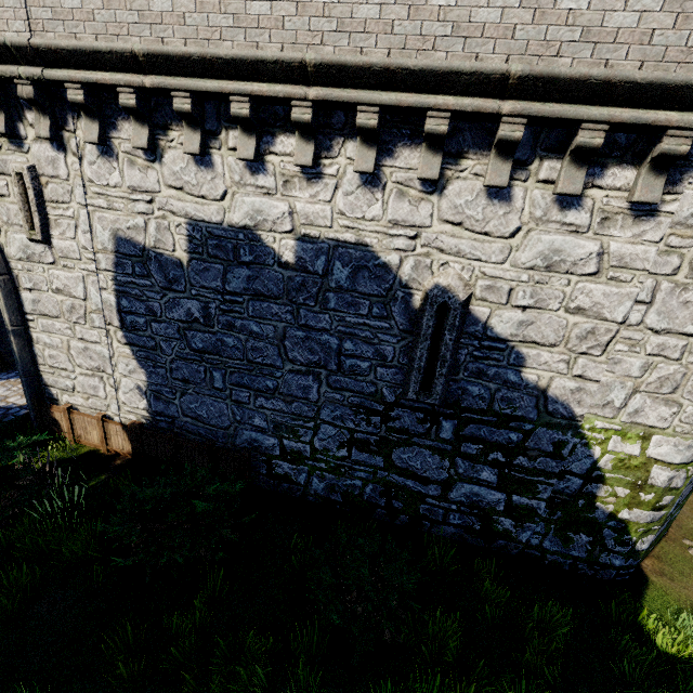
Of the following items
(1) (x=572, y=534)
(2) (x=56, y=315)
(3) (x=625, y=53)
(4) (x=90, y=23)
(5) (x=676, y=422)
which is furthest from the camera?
(2) (x=56, y=315)

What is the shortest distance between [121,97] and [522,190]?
657 centimetres

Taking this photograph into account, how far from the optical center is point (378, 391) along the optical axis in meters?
6.94

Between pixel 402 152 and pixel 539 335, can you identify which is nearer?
pixel 402 152

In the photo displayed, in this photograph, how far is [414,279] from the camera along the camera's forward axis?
6.03 m

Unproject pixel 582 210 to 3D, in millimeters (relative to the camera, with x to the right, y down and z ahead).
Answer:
(3499, -2019, 5148)

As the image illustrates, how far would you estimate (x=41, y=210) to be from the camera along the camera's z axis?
7055mm

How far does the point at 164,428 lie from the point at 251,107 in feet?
23.8

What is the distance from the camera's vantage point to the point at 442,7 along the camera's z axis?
4309 millimetres

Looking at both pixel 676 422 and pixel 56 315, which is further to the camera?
pixel 56 315

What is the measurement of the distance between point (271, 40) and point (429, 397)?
613 cm

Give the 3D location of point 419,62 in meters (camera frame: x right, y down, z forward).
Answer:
(0.95, -3.69, 4.50)

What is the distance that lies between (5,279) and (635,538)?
569 inches

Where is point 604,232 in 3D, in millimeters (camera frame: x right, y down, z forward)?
(3860, -1708, 5180)

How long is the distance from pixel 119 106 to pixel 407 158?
16.9 ft

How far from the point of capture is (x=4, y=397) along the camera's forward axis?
1067 cm

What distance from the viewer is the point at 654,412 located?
593 cm

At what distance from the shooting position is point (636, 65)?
4113 mm

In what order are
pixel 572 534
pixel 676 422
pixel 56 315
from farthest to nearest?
pixel 56 315 > pixel 572 534 > pixel 676 422

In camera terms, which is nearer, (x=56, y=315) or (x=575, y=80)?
(x=575, y=80)

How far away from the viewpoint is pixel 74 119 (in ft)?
20.8

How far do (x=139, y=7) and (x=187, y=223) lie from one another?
9.91ft

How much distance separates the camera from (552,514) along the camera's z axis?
278 inches
